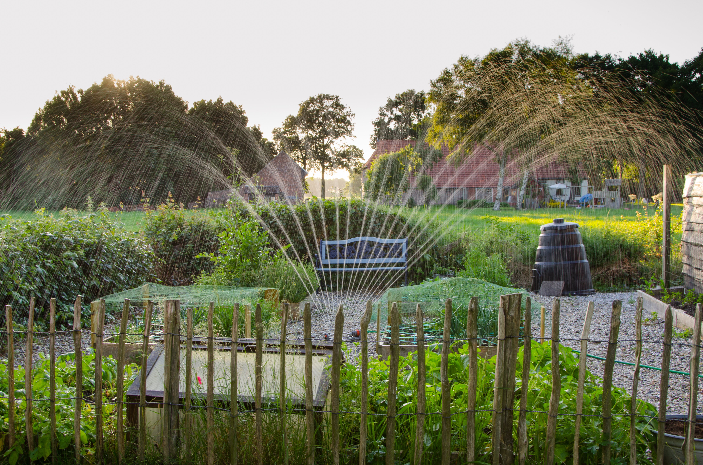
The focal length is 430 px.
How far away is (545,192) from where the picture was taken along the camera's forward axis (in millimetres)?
28719

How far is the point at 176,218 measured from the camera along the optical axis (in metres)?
9.43

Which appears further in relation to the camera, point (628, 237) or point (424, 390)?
point (628, 237)

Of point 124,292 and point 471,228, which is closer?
point 124,292

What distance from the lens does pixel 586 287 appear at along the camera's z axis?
24.3 feet

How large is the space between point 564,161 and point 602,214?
743 cm

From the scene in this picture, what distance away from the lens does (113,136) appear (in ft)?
95.5

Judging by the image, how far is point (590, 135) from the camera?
50.7 feet

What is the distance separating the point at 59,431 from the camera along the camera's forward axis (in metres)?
2.29

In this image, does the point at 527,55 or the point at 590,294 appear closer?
the point at 590,294

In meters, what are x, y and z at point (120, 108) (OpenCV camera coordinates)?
(-15.92, -8.54, 29.92)

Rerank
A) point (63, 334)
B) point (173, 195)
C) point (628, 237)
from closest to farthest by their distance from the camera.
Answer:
point (63, 334), point (628, 237), point (173, 195)

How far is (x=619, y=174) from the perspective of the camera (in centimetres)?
2108

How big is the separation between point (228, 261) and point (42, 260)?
218 cm

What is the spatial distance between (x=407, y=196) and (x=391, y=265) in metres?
12.1

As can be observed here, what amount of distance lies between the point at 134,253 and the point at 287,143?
2228cm

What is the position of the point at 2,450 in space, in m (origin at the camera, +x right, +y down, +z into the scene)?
(-1.85, 1.16, 2.31)

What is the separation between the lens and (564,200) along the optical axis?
28578 millimetres

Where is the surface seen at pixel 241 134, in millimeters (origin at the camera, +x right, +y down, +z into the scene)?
(-8886, -7899, 35156)

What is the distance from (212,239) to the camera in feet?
30.7

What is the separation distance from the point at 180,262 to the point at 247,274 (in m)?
3.57

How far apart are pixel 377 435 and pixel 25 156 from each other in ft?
109

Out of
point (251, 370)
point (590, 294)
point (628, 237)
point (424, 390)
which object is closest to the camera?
point (424, 390)
